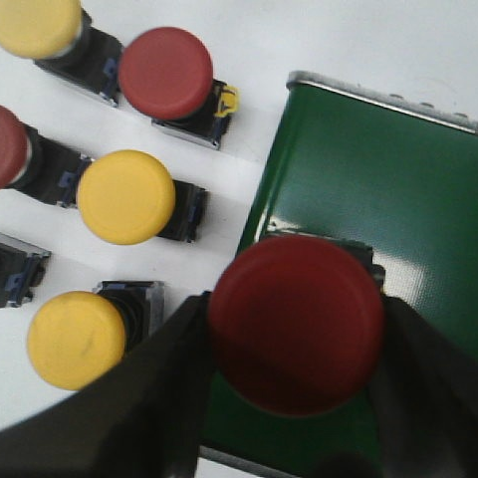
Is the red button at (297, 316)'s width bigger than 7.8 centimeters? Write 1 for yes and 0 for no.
0

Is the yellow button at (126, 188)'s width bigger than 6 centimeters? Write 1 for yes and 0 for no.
0

